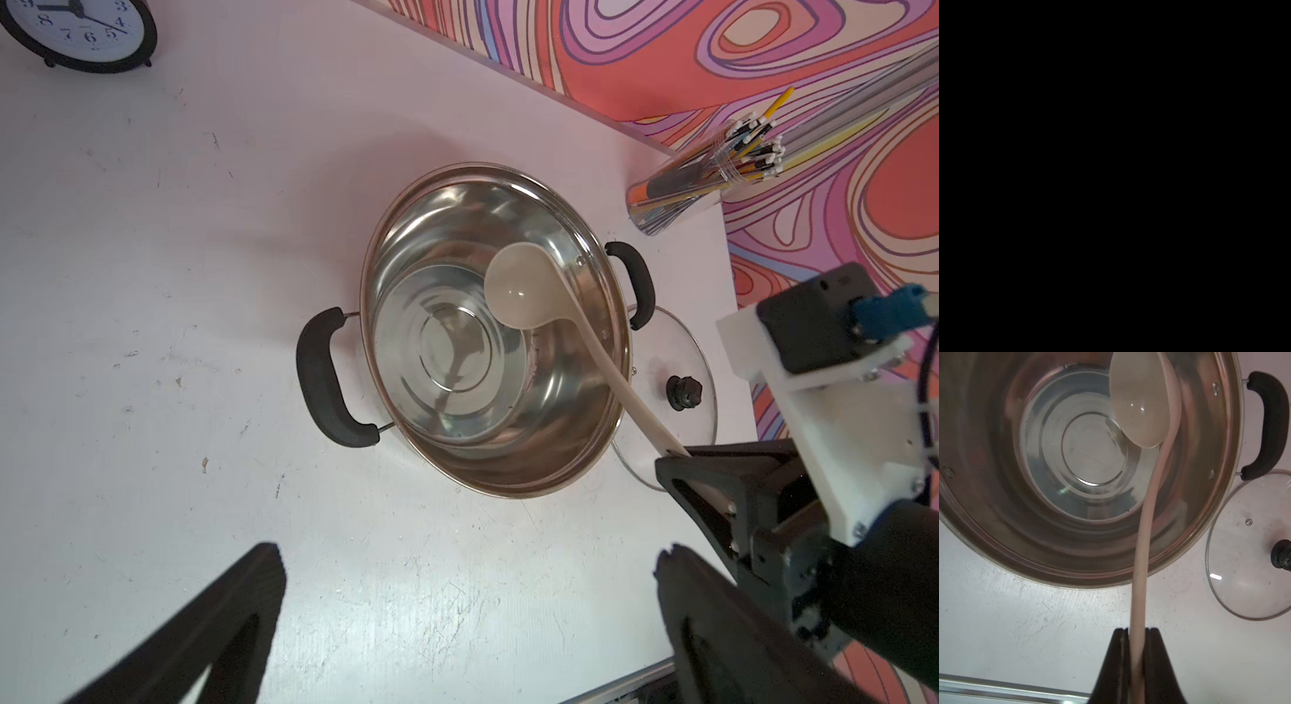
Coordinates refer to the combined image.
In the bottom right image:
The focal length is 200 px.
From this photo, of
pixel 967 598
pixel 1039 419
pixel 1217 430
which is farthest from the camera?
pixel 967 598

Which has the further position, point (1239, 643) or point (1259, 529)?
point (1239, 643)

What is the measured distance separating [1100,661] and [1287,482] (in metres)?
0.415

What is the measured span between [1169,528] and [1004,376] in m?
0.231

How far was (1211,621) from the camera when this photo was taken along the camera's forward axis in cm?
32.7

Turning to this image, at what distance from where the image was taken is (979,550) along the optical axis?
16.1cm

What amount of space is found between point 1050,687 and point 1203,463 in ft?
1.219

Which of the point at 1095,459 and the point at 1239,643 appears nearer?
the point at 1095,459

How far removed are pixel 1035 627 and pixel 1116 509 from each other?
198 mm

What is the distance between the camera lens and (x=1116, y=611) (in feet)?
1.020

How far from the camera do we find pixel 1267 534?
1.008ft

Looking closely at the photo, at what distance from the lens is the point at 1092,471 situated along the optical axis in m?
0.276

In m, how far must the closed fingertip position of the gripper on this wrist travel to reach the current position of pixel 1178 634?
0.278

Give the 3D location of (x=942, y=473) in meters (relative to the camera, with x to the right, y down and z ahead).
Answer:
(-0.129, -0.038, 0.171)

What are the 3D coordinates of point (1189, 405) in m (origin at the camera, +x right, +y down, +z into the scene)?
(0.078, -0.119, 0.196)

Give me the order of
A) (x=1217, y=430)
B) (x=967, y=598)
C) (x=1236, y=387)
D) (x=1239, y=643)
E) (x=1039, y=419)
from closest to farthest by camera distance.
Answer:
(x=1236, y=387) → (x=1217, y=430) → (x=1039, y=419) → (x=967, y=598) → (x=1239, y=643)

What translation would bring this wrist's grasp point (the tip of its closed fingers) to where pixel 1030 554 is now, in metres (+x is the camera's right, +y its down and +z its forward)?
(-0.085, -0.030, 0.088)

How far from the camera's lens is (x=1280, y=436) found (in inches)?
6.17

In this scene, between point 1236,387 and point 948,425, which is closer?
point 1236,387

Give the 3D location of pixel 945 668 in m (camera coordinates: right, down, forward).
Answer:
(-0.228, 0.180, 0.305)

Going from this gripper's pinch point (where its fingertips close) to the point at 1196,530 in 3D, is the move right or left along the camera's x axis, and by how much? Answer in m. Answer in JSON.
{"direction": "right", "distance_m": 0.061}

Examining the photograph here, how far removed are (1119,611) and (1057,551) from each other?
16.3cm

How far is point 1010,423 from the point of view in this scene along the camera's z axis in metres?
0.250

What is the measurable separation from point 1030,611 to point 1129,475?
0.748ft

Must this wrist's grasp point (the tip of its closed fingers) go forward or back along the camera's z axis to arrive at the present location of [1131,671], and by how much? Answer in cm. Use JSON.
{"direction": "back", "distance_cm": 2.3}

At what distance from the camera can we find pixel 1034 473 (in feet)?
0.900

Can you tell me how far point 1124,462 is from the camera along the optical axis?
0.899ft
